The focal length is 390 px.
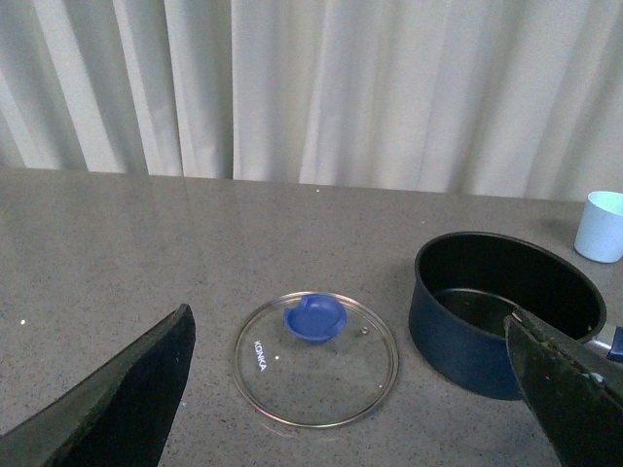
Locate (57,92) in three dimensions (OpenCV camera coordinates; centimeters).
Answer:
(-47.7, -27.6, 72.5)

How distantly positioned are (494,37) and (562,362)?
26.00 inches

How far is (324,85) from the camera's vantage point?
635mm

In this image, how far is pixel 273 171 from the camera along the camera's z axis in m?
0.748

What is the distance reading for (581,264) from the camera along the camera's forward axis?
0.545 meters

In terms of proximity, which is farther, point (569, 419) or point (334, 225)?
point (334, 225)

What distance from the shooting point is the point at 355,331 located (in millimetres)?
424

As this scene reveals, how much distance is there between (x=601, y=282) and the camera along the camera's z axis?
0.510 m

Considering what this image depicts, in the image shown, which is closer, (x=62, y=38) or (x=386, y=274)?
(x=386, y=274)

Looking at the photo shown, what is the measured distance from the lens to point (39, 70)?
705 millimetres

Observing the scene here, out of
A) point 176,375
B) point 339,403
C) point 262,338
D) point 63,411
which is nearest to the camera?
point 63,411

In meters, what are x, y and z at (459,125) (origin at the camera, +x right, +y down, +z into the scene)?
(0.254, -0.193, 0.659)

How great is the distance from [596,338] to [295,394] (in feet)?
0.872

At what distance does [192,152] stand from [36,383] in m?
0.471

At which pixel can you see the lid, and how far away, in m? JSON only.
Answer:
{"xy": [313, 361], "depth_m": 0.388}

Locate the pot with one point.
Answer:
(506, 311)

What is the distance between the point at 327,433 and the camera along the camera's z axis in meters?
0.324

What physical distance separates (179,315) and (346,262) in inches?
17.72

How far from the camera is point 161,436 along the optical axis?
0.085 metres
